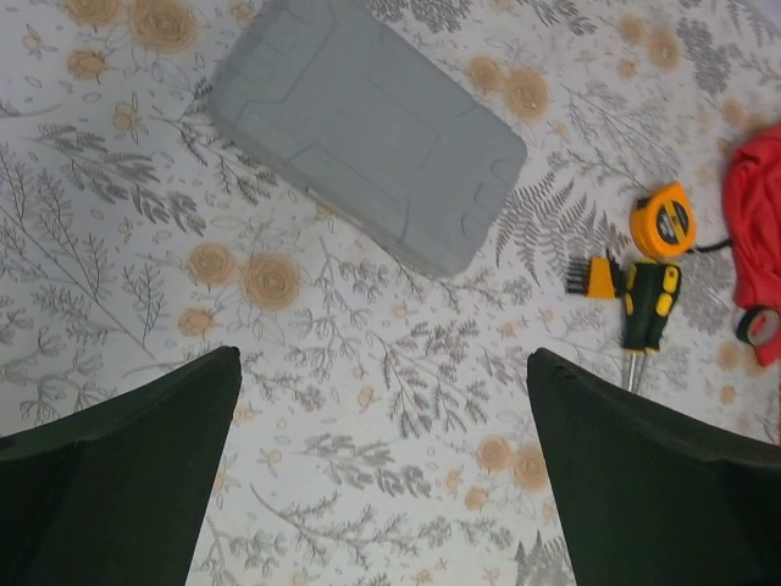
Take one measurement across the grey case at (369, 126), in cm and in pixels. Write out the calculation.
Actual size: about 12.0 cm
Edges: (319, 199), (421, 53)
Size in pixels = sqrt((421 - 319)^2 + (199 - 53)^2) = 178 px
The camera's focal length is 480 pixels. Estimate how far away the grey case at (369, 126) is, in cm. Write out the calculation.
Distance from the camera = focal length * actual size / size in pixels = 480 * 12.0 / 178 = 32.4 cm
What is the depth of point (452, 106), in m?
0.32
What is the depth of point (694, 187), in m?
0.46
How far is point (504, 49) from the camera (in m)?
0.39
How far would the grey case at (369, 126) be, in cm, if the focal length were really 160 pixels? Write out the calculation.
Distance from the camera = focal length * actual size / size in pixels = 160 * 12.0 / 178 = 10.8 cm
